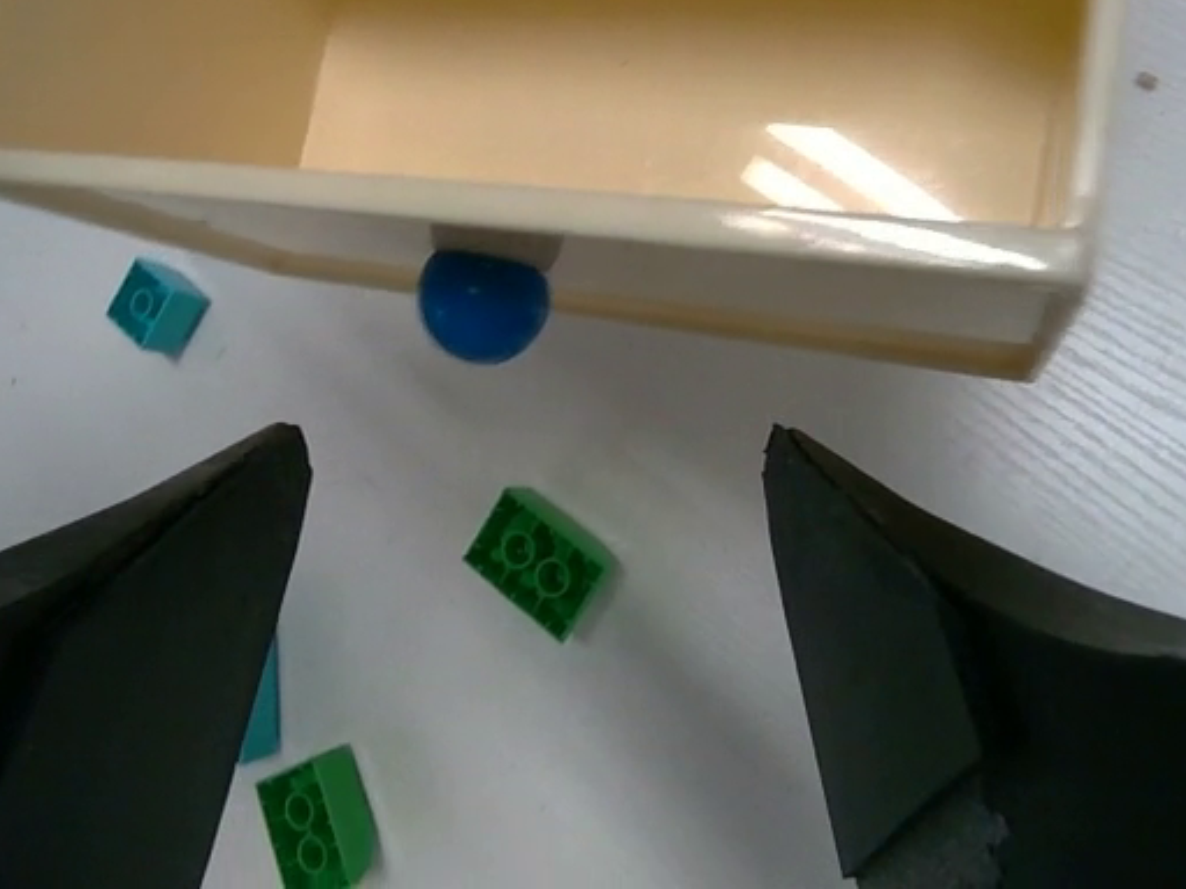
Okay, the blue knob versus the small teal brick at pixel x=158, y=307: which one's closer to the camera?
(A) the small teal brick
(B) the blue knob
(B) the blue knob
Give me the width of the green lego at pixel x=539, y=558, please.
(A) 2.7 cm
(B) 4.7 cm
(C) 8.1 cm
(B) 4.7 cm
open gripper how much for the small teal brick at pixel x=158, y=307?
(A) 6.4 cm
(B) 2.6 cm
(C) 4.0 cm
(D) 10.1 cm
(C) 4.0 cm
